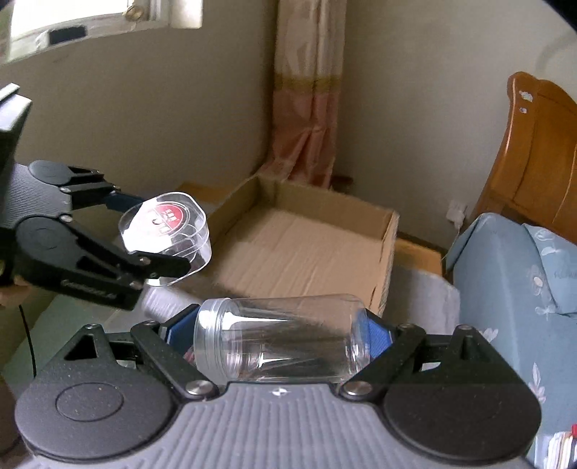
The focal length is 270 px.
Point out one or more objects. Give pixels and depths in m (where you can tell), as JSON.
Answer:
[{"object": "cardboard box", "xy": [303, 245], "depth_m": 0.412}, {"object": "clear empty plastic jar", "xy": [281, 343]}]

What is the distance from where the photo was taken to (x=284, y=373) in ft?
0.408

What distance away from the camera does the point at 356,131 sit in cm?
108.2

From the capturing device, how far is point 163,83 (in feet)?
1.466

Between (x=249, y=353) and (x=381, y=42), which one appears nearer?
(x=249, y=353)

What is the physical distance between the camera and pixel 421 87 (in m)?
0.840

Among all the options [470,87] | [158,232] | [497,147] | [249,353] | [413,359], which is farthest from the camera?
[497,147]

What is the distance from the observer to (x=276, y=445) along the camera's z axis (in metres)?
0.039

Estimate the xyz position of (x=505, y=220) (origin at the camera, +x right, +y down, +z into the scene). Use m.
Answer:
(0.877, -0.106, 0.761)

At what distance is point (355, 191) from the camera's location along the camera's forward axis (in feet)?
4.124

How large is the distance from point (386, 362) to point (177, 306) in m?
0.239

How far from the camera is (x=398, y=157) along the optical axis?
42.00 inches

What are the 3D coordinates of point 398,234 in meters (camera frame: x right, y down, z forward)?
(0.618, -0.069, 1.285)

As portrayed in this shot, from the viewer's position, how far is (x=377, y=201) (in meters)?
1.238

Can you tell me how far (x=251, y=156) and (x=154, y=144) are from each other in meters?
0.474

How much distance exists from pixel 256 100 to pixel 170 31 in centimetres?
45.8

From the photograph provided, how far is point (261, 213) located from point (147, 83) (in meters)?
0.353

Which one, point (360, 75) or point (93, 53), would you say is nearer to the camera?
point (93, 53)
